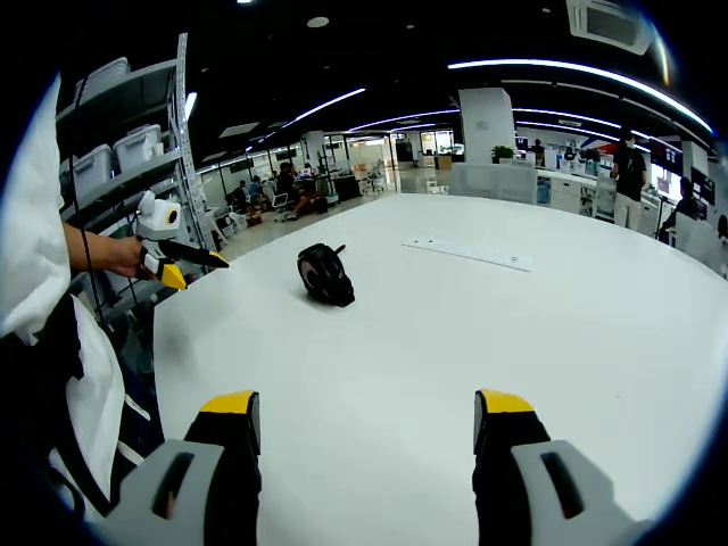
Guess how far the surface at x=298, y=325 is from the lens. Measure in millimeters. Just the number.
338
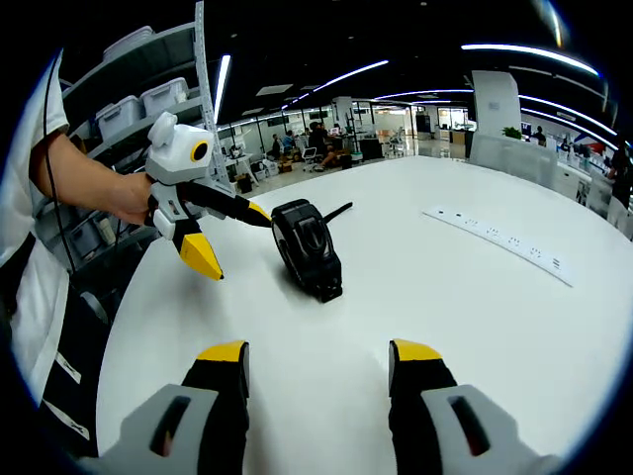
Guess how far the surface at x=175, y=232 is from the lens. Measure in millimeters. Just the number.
158
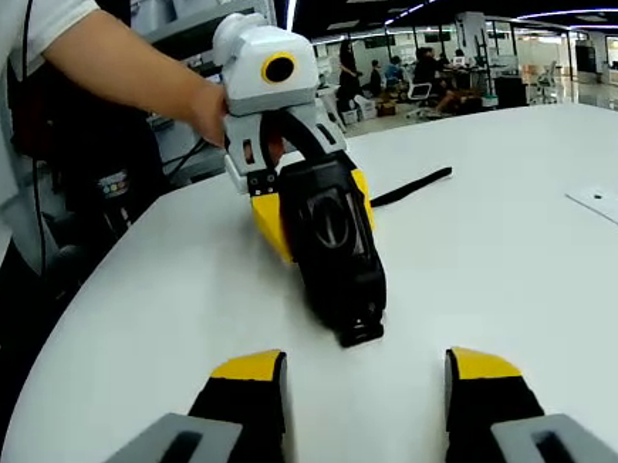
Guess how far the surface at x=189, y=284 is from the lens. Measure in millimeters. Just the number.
255
